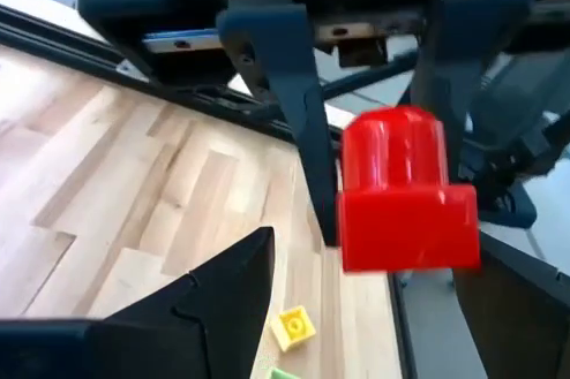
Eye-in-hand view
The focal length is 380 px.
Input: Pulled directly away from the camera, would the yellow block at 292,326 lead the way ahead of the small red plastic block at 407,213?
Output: yes
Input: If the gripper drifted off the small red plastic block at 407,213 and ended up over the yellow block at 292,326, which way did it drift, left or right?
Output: left
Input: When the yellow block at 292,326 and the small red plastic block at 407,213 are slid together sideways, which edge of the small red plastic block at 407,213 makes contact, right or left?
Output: left
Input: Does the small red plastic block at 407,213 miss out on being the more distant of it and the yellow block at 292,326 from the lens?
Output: yes
